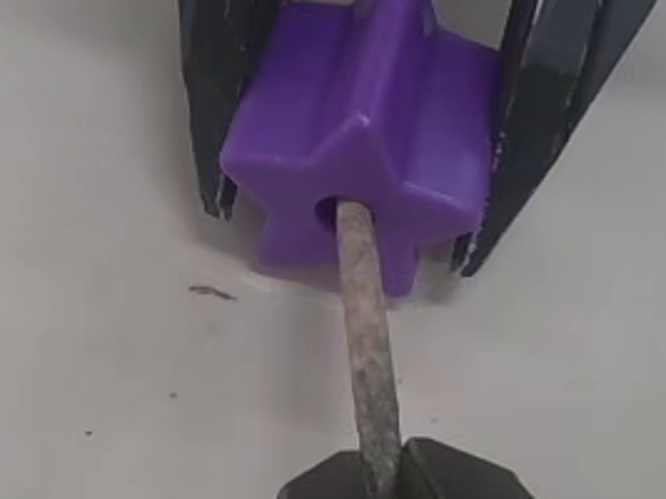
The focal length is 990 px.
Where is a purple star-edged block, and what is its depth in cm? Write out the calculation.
Position in the image: (367, 103)
Opposite edges: (247, 89), (490, 148)
Apparent size = sqrt((490 - 247)^2 + (148 - 89)^2) = 250 px
Real size: about 3.0 cm
Depth = focal length * real size / apparent size = 990 * 3.0 / 250 = 11.9 cm
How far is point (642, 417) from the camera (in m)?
0.135
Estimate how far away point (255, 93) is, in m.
0.120
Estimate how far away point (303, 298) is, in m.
0.134
